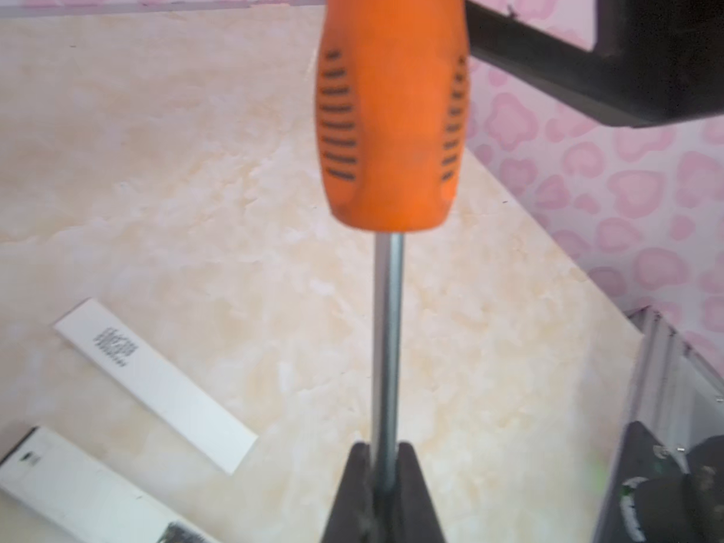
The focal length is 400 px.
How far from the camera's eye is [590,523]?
1.245 ft

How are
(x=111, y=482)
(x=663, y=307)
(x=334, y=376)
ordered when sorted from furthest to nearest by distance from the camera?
(x=663, y=307), (x=334, y=376), (x=111, y=482)

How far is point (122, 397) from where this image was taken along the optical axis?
0.28 meters

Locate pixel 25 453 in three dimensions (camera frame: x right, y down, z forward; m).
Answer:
(-0.182, 0.091, 0.230)

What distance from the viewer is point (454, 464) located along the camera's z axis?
0.35 meters

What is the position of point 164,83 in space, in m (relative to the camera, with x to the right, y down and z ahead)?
(-0.211, -0.190, 0.421)

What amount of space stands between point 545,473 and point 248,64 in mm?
545

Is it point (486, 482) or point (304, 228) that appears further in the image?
point (304, 228)

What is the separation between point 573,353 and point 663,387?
0.16m

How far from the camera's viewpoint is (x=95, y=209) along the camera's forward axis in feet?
1.08

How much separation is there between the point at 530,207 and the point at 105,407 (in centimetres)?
63.1

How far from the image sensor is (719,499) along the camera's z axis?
0.32 m

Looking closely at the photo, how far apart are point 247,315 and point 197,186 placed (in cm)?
13.1

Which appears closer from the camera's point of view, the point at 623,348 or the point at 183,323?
the point at 183,323

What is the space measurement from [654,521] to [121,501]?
428mm

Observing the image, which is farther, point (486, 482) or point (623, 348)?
point (623, 348)

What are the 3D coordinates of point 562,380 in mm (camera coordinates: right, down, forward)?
(230, 116, 452)

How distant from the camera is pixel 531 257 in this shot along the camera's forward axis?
543 millimetres

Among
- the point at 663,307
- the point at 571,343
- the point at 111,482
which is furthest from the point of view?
the point at 663,307

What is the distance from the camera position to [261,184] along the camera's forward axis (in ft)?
1.34

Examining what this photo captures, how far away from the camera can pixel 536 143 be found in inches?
24.22

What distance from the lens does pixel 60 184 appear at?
0.33 metres

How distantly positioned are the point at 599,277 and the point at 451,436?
44.1cm
